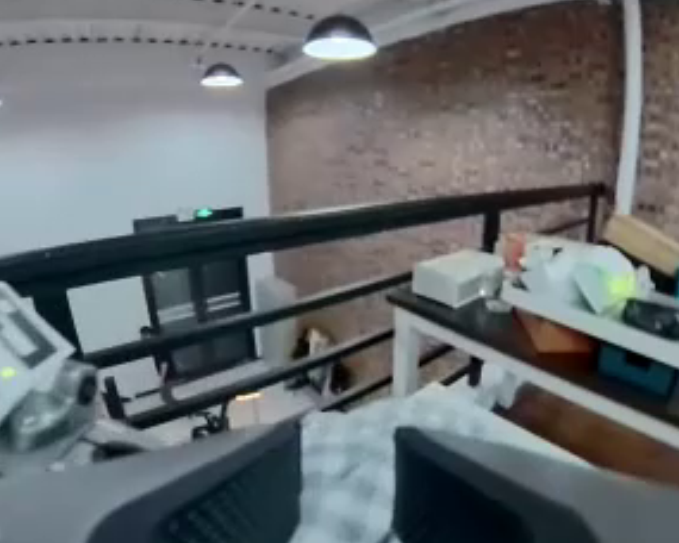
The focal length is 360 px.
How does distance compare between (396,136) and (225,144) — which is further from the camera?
(225,144)

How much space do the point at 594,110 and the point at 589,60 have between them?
0.380 metres

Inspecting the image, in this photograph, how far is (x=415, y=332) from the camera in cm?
95.5

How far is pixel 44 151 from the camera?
4.092m

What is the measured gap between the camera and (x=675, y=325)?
46.2 cm

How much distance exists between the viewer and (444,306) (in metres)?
0.874

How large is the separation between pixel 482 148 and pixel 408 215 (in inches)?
96.21

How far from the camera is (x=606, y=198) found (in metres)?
2.222

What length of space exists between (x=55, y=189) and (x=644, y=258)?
618.2cm

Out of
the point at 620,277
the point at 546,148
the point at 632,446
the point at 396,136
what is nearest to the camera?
the point at 620,277

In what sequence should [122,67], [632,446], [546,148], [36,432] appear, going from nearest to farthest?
1. [36,432]
2. [632,446]
3. [546,148]
4. [122,67]

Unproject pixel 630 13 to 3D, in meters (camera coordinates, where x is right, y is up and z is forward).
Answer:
(1.899, 1.670, 1.612)

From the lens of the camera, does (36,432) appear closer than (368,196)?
Yes

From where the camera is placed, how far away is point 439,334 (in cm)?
84.7

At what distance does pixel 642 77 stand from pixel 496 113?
1.216 meters

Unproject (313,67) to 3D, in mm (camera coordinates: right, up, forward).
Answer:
(-389, 2955, 4760)

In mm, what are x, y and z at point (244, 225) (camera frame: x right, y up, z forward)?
(-198, 96, 726)

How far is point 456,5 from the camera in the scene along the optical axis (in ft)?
9.020

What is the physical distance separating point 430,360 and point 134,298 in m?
5.785

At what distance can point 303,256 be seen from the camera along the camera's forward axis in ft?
19.901

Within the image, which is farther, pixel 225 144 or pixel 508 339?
pixel 225 144

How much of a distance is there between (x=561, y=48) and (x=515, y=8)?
0.562 m

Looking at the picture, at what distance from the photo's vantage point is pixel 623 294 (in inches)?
21.50
